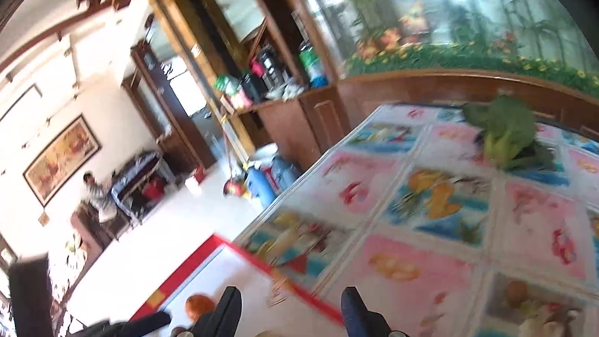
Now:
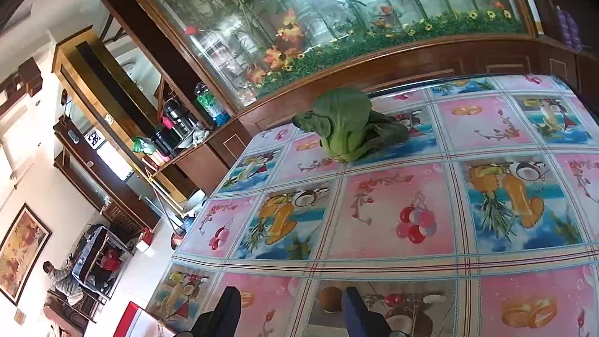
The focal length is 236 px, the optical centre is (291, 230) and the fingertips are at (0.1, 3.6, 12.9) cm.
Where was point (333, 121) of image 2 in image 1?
[506, 125]
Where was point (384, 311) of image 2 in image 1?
[546, 316]
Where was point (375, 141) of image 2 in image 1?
[528, 160]
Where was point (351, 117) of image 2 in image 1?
[521, 129]
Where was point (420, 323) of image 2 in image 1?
[567, 331]
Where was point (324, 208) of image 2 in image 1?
[487, 202]
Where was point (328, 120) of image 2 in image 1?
[503, 122]
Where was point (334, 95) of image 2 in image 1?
[509, 101]
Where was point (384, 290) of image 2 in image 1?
[549, 297]
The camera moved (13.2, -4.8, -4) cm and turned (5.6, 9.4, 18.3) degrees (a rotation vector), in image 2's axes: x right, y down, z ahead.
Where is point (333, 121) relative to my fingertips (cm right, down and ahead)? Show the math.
In image 1: (506, 125)
Lens distortion: too large to triangulate
Depth by eye ~ 27.6 cm
Right of the camera ~ 5.4 cm
Down from the camera ~ -13.9 cm
Offset = (right, down, depth) - fingertips = (5.4, -13.9, 27.6) - (0.1, 3.6, 12.9) = (5.3, -17.5, 14.7) cm
Would closing now pinch that exact spot? no
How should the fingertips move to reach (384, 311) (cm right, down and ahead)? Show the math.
In image 1: (546, 316)
Lens distortion: too large to triangulate
Depth by eye ~ 16.2 cm
Right of the camera ~ 7.1 cm
Down from the camera ~ 6.2 cm
Offset = (right, down, depth) - fingertips = (7.1, 6.2, 16.2) - (0.1, 3.6, 12.9) = (7.0, 2.6, 3.3) cm
Would closing now pinch that exact spot? no
